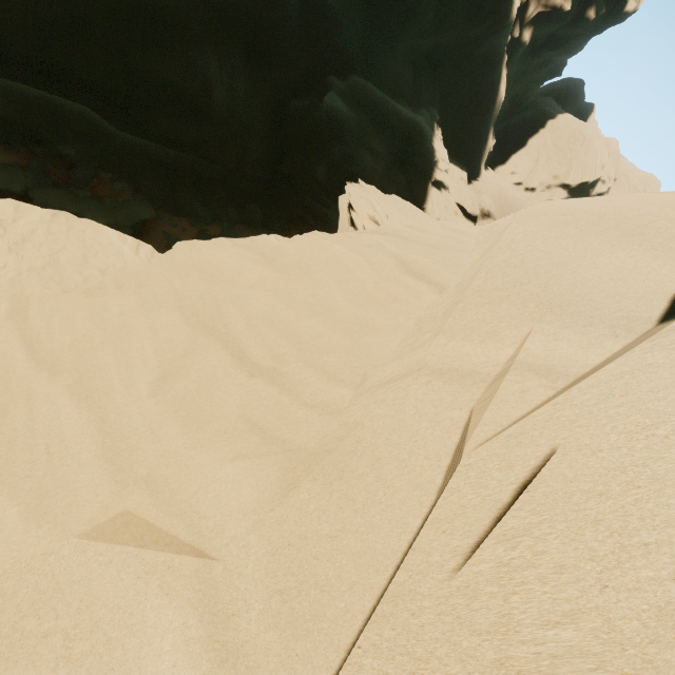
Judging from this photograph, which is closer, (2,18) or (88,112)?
(2,18)

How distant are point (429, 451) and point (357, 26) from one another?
32503 mm

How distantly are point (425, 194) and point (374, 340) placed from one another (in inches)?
1242

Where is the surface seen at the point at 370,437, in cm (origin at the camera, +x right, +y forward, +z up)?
(23, 234, -69)

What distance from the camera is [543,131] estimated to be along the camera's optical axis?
4734 cm

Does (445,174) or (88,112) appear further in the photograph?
(445,174)

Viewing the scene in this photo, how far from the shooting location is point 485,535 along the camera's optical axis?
4.44 feet

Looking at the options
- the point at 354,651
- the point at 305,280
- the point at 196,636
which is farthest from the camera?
the point at 305,280

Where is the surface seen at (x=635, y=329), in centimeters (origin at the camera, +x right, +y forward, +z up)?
(182, 206, 5)

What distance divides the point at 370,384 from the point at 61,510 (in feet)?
10.8

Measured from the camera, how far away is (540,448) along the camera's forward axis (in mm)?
1422

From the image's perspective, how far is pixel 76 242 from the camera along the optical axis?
975 cm

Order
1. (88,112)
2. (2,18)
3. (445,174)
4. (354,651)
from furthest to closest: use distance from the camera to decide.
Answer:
(445,174) → (88,112) → (2,18) → (354,651)

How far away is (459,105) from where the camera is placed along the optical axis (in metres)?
36.9

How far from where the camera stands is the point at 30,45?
14.5 meters

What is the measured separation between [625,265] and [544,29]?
5428 centimetres

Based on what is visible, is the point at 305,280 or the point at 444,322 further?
the point at 305,280

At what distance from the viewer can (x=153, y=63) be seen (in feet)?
57.0

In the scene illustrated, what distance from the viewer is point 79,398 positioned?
4.37m

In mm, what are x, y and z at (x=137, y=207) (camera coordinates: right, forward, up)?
(-12825, 21656, 8358)

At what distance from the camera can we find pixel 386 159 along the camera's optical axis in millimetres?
28469

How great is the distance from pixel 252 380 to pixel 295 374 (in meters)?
0.66

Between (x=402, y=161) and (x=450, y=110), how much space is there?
12.6 metres
